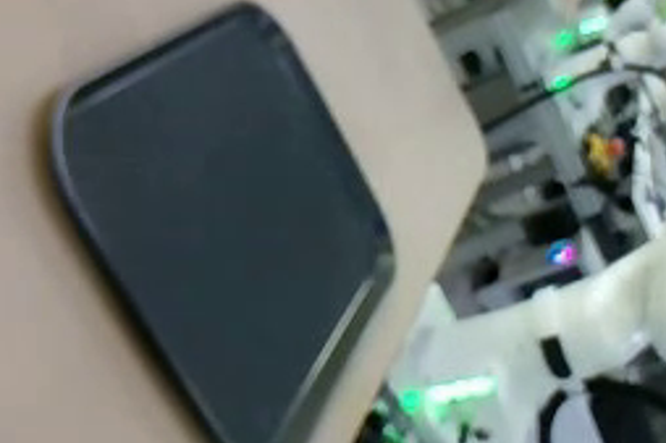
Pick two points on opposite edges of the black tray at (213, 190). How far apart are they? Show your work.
Actual size: about 25.9 cm
Edges: (141, 56), (327, 397)
Apparent size = sqrt((327 - 141)^2 + (397 - 56)^2) = 388 px
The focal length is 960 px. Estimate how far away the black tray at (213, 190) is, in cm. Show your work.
Depth = focal length * actual size / apparent size = 960 * 25.9 / 388 = 64.1 cm
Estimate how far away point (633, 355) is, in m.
1.08
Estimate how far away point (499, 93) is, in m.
2.66
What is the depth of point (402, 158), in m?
0.95
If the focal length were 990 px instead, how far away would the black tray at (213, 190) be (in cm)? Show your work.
Depth = focal length * actual size / apparent size = 990 * 25.9 / 388 = 66.1 cm
